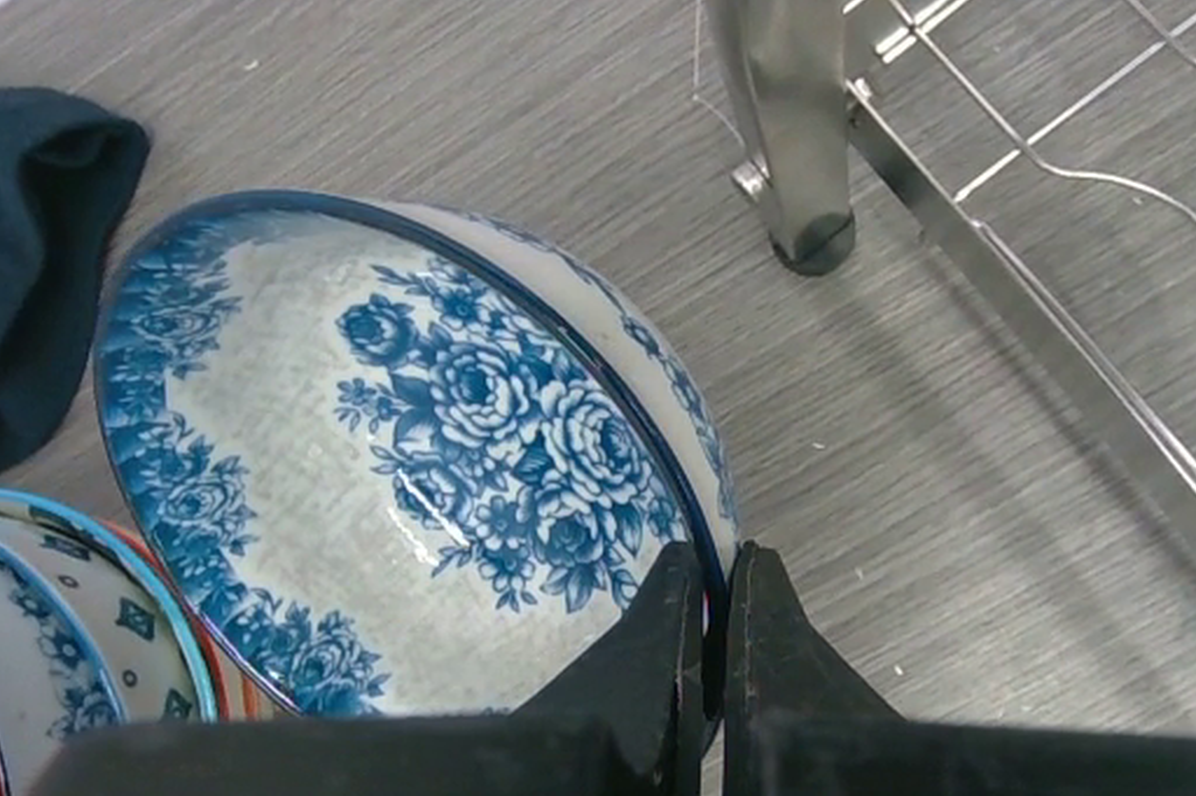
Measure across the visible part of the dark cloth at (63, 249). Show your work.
Physical size ~ 10.0 cm
Edges: (63, 94), (63, 419)
Size in pixels = 419 - 94 = 325 px
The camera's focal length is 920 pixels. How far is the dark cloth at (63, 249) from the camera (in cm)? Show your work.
Depth = focal length * physical size / size in pixels = 920 * 10.0 / 325 = 28.3 cm
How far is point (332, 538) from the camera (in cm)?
18.2
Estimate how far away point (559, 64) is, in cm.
26.9
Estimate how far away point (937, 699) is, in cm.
23.9
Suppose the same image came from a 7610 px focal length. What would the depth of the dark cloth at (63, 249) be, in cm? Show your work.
Depth = focal length * physical size / size in pixels = 7610 * 10.0 / 325 = 234.2 cm
